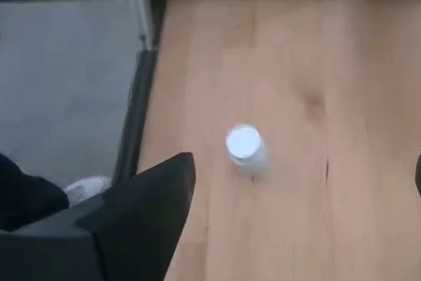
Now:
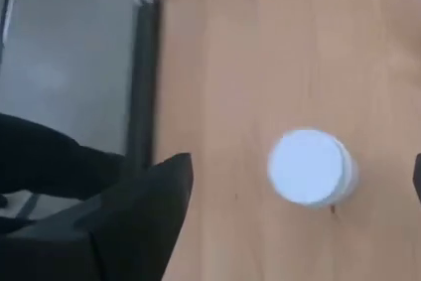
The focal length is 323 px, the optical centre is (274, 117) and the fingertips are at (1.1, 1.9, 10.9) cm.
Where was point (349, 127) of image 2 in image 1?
[266, 132]
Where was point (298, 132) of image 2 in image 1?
[243, 125]
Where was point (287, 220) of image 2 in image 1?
[226, 184]
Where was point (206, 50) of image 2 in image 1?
[186, 84]
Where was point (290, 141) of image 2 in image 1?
[239, 132]
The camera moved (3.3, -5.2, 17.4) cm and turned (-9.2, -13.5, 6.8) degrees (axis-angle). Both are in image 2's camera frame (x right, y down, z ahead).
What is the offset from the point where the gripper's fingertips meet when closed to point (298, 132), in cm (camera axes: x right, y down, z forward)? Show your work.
Match in image 1: (243, 125)
Lens distortion: small
Without the rotation = (243, 125) rotated by (9.2, 13.5, -6.8) degrees = (318, 72)
Disparity in y = 72 - 132 = -60 px
Pixels from centre = 72 - 117 = -45 px
Depth = (focal length · move down - pixels from centre · move ahead) / disparity = (323 · (-5.2) - (-45) · 17.4) / (-60) = (-1679.6 - (-783)) / (-60) = -896.6 / (-60) = 14.9 cm
Right of the camera = (x - centre x) · depth / focal length = (298 - 274) · 14.9 / 323 = 1.1 cm
Down from the camera = (y - centre y) · depth / focal length = (132 - 117) · 14.9 / 323 = 0.7 cm
Offset = (right, down, depth) - fingertips = (1.1, 0.7, 14.9) - (1.1, 1.9, 10.9) = (0.0, -1.2, 4.0) cm
Between the fingers? no
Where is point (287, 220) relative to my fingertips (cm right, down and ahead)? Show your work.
Match in image 1: (226, 184)
Lens distortion: small
Without the rotation = (226, 184) rotated by (9.2, 13.5, -6.8) degrees = (308, 131)
Disparity in y = 131 - 220 = -89 px
Pixels from centre = 131 - 117 = 14 px
Depth = (focal length · move down - pixels from centre · move ahead) / disparity = (323 · (-5.2) - 14 · 17.4) / (-89) = (-1679.6 - 243.6) / (-89) = -1923.2 / (-89) = 21.6 cm
Right of the camera = (x - centre x) · depth / focal length = (287 - 274) · 21.6 / 323 = 0.9 cm
Down from the camera = (y - centre y) · depth / focal length = (220 - 117) · 21.6 / 323 = 6.9 cm
Offset = (right, down, depth) - fingertips = (0.9, 6.9, 21.6) - (1.1, 1.9, 10.9) = (-0.2, 5.0, 10.7) cm
Between the fingers? no
